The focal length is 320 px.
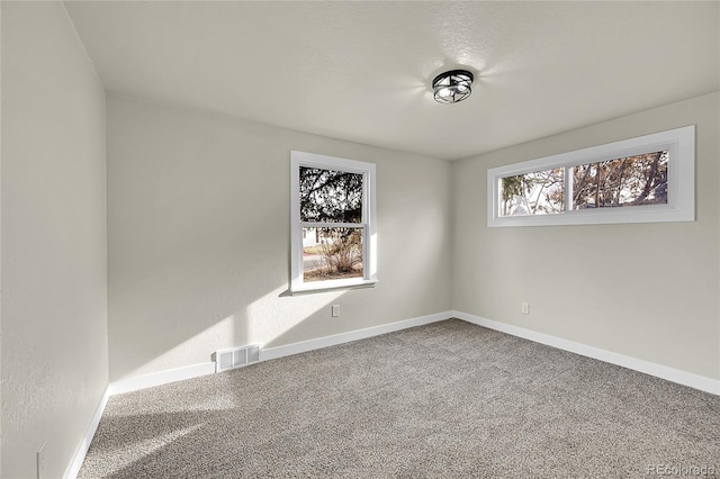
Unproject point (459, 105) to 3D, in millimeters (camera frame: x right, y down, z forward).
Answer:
(843, -1138, 2699)

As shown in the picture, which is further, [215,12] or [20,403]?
[215,12]

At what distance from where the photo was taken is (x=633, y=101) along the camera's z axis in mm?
2650

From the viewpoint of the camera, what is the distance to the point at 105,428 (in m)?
2.05

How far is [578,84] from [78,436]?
153 inches

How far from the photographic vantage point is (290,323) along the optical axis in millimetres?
3303

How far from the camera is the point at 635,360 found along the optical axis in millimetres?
2916

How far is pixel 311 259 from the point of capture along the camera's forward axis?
354cm

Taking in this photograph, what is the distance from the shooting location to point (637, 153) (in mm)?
2936

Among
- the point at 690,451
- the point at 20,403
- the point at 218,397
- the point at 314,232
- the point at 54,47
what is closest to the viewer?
the point at 20,403

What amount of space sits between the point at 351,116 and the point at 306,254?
151cm

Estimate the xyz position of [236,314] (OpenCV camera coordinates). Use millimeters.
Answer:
(-1156, 702, 2990)

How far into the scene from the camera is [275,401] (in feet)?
7.81

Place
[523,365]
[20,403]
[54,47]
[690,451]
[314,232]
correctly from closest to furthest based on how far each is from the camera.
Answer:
1. [20,403]
2. [54,47]
3. [690,451]
4. [523,365]
5. [314,232]

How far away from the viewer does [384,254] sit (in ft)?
13.2

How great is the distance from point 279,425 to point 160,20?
246 cm

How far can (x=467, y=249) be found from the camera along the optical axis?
4.48 m

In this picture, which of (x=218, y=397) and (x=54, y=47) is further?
(x=218, y=397)

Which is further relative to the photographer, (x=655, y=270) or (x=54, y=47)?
(x=655, y=270)

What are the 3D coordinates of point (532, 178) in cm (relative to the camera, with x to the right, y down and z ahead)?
(207, -74, 383)

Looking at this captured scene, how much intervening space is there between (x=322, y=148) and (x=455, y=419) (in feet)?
9.21

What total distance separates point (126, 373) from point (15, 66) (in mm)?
2278

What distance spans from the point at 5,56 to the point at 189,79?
1.31 m
